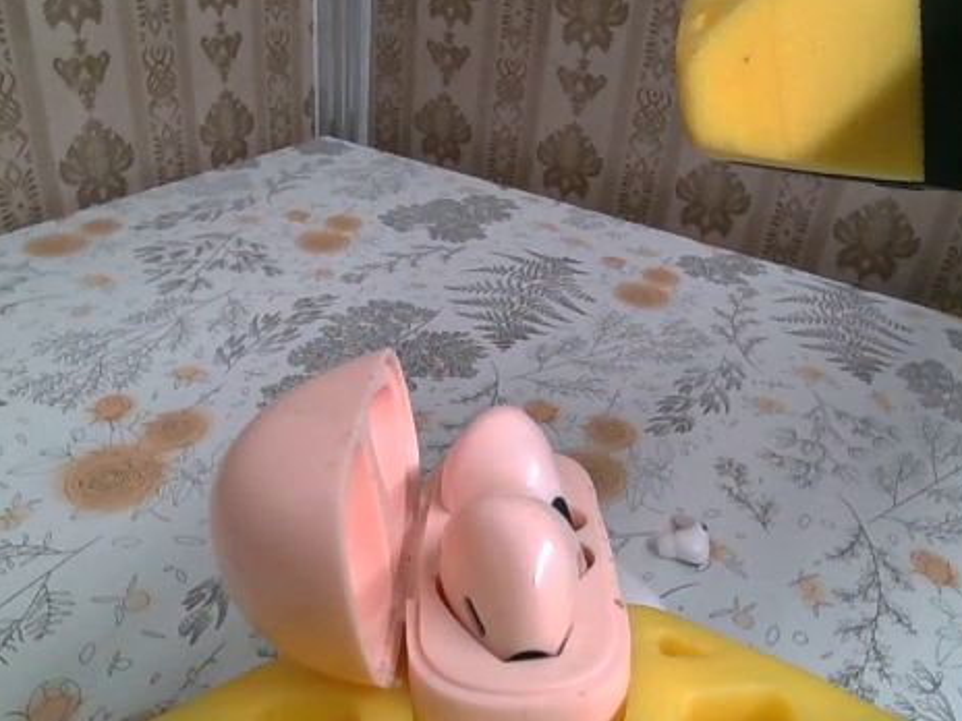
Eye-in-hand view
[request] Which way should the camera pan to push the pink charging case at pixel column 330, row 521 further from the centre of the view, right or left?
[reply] right
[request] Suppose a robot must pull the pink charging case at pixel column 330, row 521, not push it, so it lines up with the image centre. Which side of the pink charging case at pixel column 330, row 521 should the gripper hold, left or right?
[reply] right
